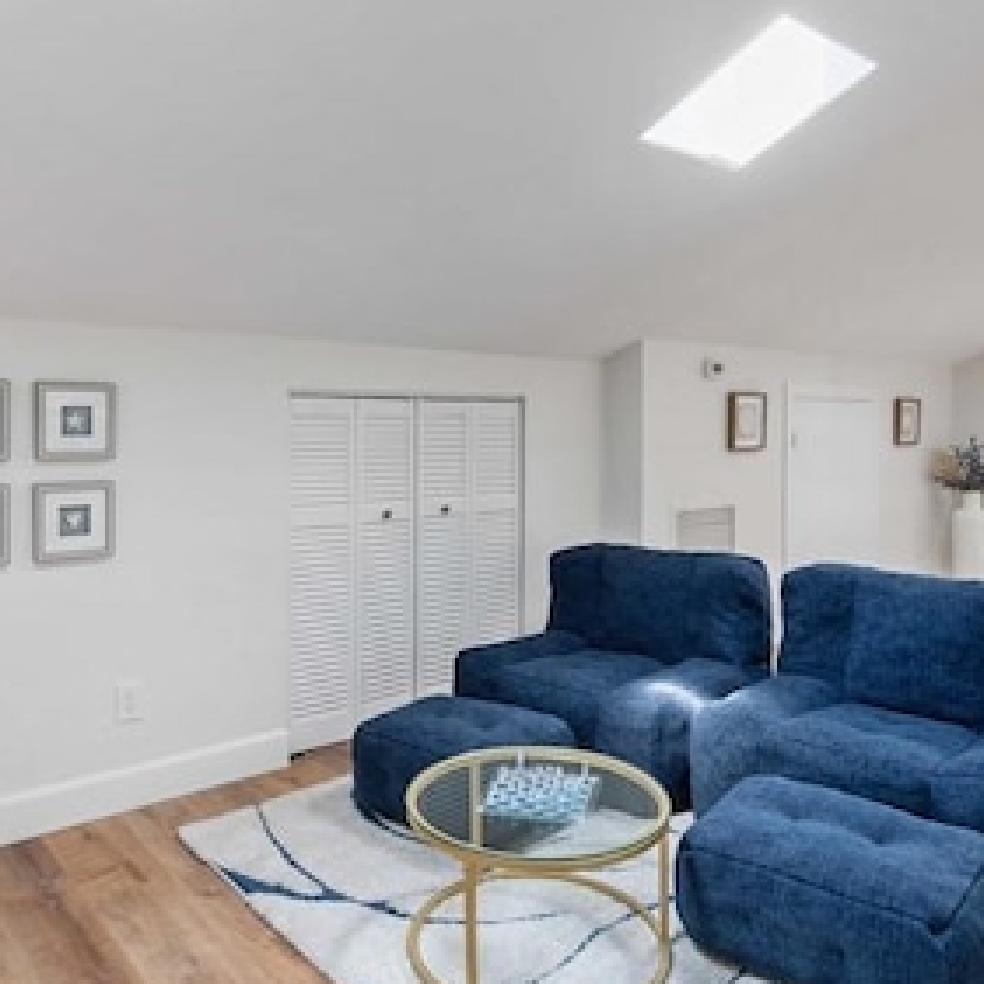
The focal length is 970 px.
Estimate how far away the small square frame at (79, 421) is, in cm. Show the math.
Endpoints: (33, 421), (116, 421)
Real size ≈ 26.9 cm
Size in the image = 116 - 33 = 83 px
Depth = focal length · real size / size in the image = 970 · 26.9 / 83 = 314.4 cm
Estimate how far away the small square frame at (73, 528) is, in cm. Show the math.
Endpoints: (72, 481), (72, 563)
Real size ≈ 26.6 cm
Size in the image = 563 - 481 = 82 px
Depth = focal length · real size / size in the image = 970 · 26.6 / 82 = 314.7 cm
